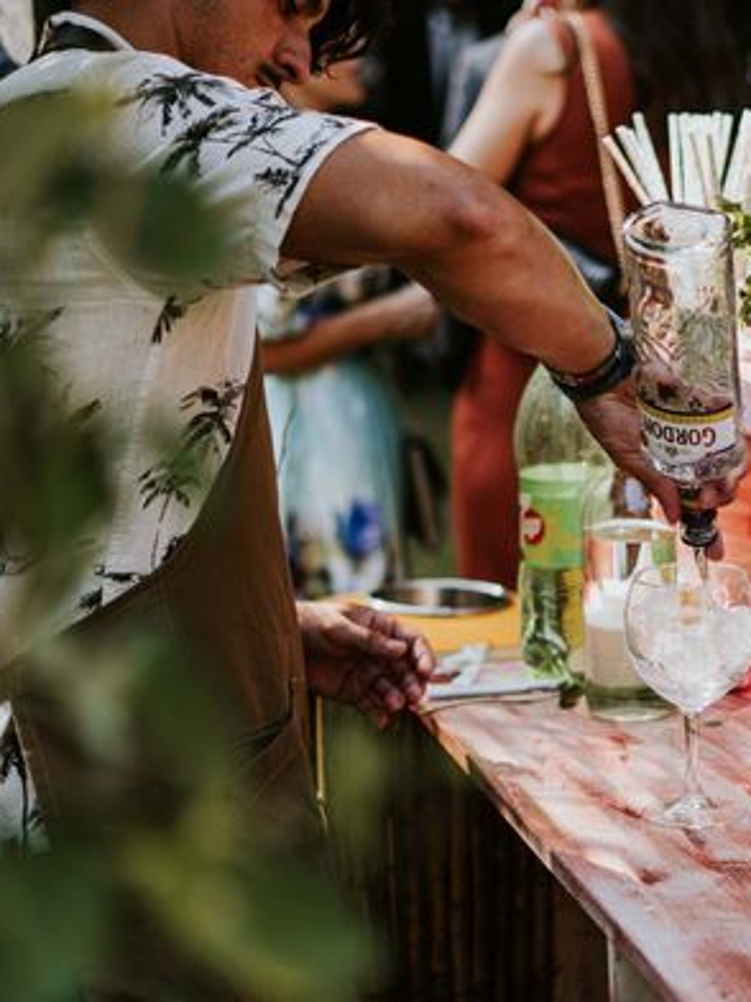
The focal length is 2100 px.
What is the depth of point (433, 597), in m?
3.19
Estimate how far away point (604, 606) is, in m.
2.55
